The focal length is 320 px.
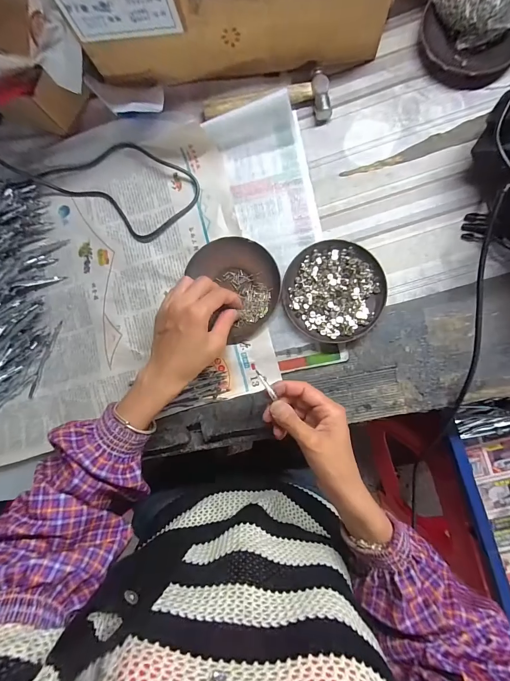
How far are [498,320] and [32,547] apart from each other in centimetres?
52.7

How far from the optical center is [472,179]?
363 millimetres

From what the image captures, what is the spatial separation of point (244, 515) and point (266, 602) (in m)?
0.116

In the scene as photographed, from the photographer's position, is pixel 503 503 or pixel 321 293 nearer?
pixel 321 293

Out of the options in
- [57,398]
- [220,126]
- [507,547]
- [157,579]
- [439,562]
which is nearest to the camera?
[157,579]

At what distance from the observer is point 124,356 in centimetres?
40.7

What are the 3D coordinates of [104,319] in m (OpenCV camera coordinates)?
(-0.194, -0.028, 0.412)

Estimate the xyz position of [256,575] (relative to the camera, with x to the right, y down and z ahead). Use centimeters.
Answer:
(0.1, 22.0, 29.8)

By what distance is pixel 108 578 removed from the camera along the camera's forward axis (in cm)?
29.7

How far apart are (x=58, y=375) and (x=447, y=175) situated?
0.540m

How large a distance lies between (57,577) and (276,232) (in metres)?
0.401

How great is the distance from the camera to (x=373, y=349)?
37.6 centimetres

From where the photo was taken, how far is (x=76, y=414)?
410 millimetres

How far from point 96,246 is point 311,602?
1.500 feet

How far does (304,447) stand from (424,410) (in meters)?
0.161

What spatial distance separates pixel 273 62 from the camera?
0.398 metres

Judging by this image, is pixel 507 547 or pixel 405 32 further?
pixel 507 547

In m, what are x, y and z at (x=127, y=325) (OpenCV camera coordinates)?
(-0.164, -0.020, 0.409)

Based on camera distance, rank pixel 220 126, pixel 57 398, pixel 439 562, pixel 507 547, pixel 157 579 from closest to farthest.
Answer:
pixel 157 579 → pixel 439 562 → pixel 220 126 → pixel 57 398 → pixel 507 547

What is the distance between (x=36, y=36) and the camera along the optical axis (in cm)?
36.8

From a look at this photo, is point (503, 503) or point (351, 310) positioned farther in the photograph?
point (503, 503)

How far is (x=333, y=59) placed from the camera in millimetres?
393

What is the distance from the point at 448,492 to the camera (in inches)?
20.24
